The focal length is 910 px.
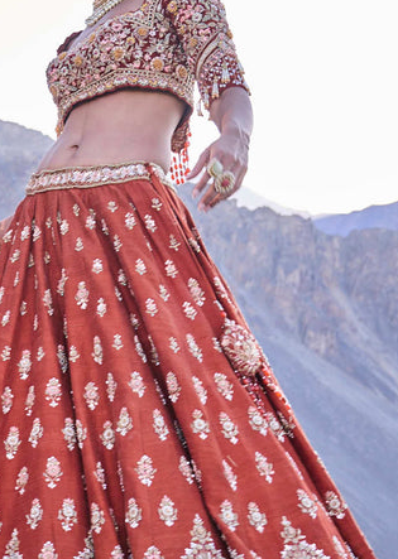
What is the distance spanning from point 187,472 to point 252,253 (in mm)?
28703

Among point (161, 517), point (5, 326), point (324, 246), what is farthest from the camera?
point (324, 246)

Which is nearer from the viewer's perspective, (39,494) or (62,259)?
(39,494)

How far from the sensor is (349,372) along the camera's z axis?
1155 inches

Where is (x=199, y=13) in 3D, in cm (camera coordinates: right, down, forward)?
(0, -69, 244)

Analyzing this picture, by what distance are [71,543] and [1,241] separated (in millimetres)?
1057

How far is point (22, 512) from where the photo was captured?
6.39ft

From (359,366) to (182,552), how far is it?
28.5 meters

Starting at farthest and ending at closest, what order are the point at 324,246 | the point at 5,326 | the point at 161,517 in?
the point at 324,246
the point at 5,326
the point at 161,517

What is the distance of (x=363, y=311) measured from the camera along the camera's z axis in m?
32.0

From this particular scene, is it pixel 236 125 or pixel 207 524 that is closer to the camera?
pixel 207 524

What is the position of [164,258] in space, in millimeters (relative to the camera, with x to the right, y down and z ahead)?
(-86, -53, 2287)

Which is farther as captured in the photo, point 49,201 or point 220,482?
point 49,201

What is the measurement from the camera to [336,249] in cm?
3223

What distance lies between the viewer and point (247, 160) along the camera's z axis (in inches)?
88.6

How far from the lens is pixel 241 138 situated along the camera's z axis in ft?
7.41

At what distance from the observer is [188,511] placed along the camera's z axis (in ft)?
6.17

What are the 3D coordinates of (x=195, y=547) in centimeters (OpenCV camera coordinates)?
(-1, 55, 184)

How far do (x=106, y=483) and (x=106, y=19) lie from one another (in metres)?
1.33

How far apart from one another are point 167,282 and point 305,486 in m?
0.60

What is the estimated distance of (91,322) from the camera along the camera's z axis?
216 cm

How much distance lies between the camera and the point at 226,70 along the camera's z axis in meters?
2.38

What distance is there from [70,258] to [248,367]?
0.53 metres
